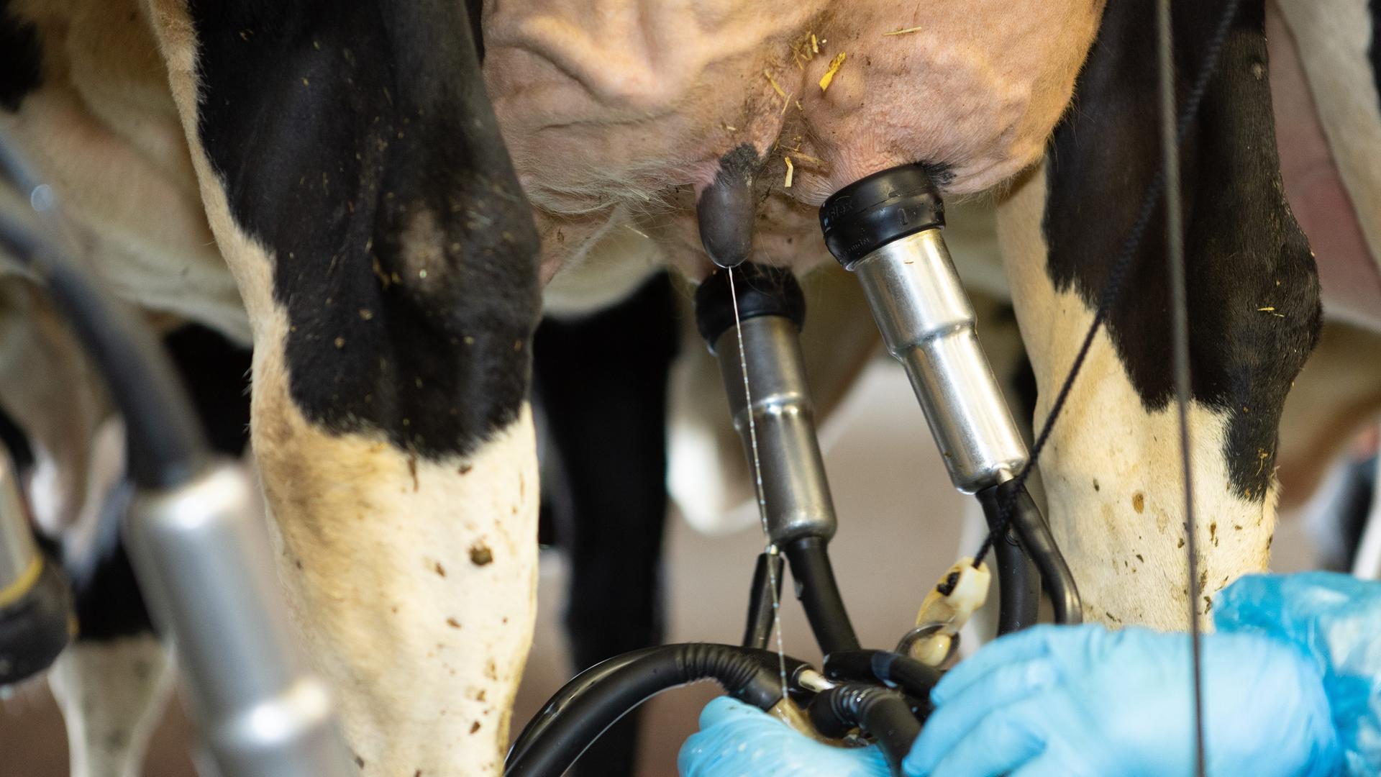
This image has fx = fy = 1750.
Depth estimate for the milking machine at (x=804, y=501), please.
991 millimeters
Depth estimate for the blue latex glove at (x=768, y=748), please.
804 millimeters
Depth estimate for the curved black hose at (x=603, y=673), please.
907 millimeters
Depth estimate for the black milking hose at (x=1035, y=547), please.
916 millimeters
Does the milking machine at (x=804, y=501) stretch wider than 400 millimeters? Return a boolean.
False
